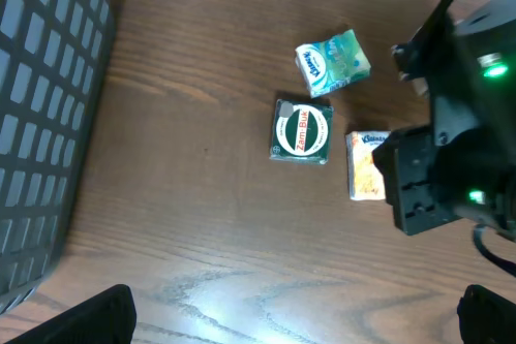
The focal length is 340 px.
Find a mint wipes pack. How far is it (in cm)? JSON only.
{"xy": [331, 61], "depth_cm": 35.8}
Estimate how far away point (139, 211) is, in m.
0.363
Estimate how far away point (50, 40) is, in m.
0.249
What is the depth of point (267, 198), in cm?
37.7
